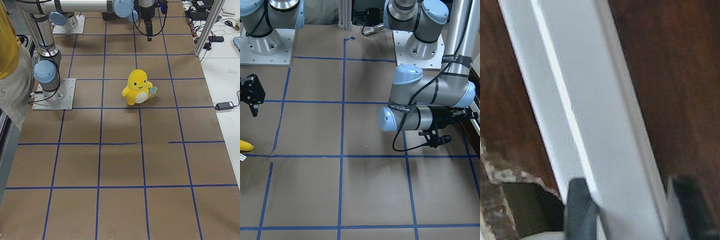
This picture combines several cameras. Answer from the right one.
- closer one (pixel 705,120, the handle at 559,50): the handle at 559,50
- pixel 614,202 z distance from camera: 15 centimetres
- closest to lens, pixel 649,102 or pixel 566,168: pixel 566,168
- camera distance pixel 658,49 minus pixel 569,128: 4 centimetres
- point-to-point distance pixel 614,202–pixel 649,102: 6 centimetres
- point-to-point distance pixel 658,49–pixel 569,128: 5 centimetres
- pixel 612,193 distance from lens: 15 centimetres
